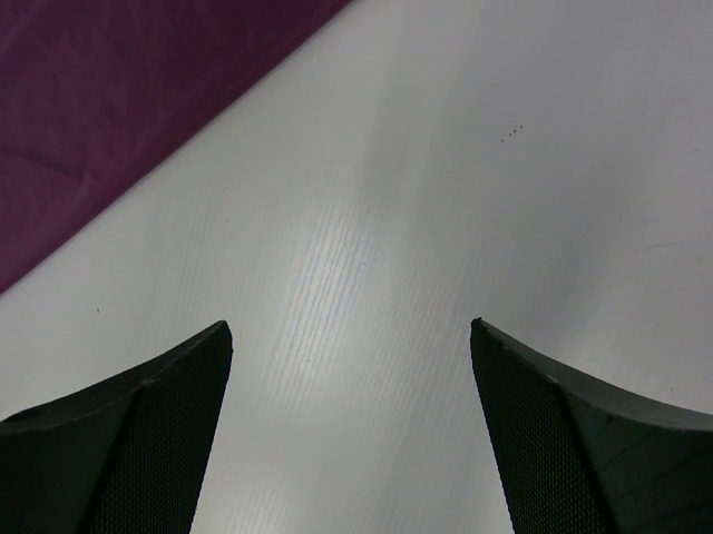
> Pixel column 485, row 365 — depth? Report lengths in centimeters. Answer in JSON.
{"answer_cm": 13.3}
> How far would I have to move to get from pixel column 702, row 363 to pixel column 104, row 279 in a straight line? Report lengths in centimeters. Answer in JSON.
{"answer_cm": 41.1}
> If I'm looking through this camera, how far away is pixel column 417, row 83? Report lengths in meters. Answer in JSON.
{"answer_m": 0.264}
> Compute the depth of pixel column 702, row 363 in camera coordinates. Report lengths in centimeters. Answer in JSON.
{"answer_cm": 22.2}
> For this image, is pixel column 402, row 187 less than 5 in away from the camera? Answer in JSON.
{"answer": false}
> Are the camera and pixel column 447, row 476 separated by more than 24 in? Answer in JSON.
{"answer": false}
